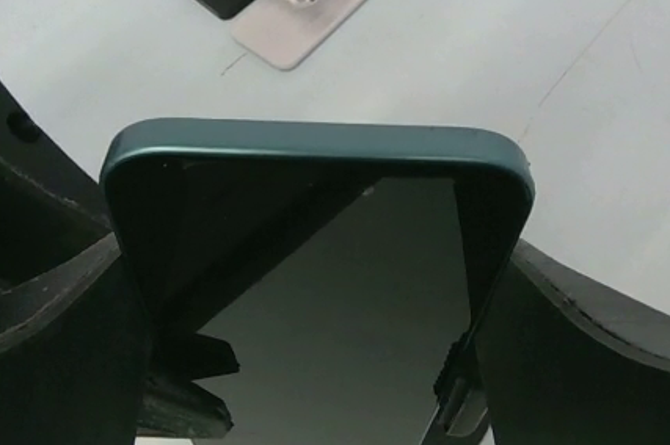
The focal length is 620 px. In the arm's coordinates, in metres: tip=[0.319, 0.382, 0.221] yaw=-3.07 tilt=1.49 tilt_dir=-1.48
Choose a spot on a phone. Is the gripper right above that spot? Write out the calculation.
Phone: at (328, 298)
Where the gripper would land: (399, 411)
Offset right in the picture: about 0.008 m (measured in the arm's xy plane; from this camera angle, the point appears left of the landing spot)
Offset up in the picture: about -0.027 m (measured in the arm's xy plane; from this camera angle, the point appears above the landing spot)
Picture right, in the arm's axes = (cos(yaw), sin(yaw)) = (cos(-3.07), sin(-3.07)) = (-0.997, -0.072)
Picture up, in the arm's axes = (-sin(yaw), cos(yaw)) = (0.072, -0.997)
Move = offset right * picture right + offset up * picture up = 0.008 * (-0.997, -0.072) + (-0.027) * (0.072, -0.997) = (-0.010, 0.026) m
New position = tip + move = (0.319, 0.382) + (-0.010, 0.026) = (0.309, 0.408) m
Distance to move = sqrt((-0.010)^2 + 0.026^2) = 0.028 m
Lined up (within 0.02 m)? 0.028 >= 0.02, so no
